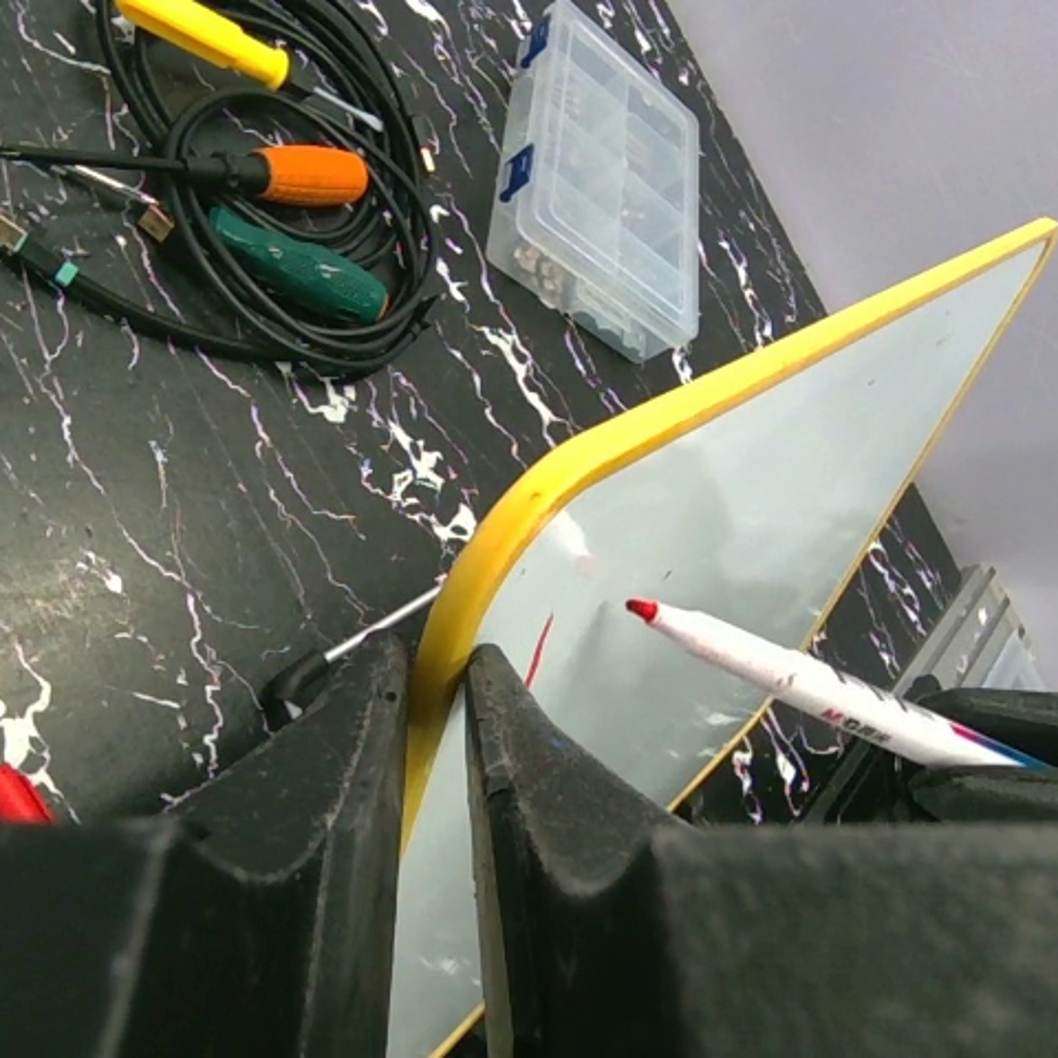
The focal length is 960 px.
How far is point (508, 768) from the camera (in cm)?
9.1
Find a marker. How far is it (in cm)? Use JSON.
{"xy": [805, 684], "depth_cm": 17.8}
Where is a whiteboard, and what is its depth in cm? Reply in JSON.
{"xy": [715, 501], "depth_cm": 19.6}
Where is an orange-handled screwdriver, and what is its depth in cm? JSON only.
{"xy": [305, 175], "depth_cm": 42.8}
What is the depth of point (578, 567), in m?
0.157
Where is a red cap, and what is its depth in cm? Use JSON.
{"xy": [1, 787], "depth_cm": 29.4}
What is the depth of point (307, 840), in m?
0.072
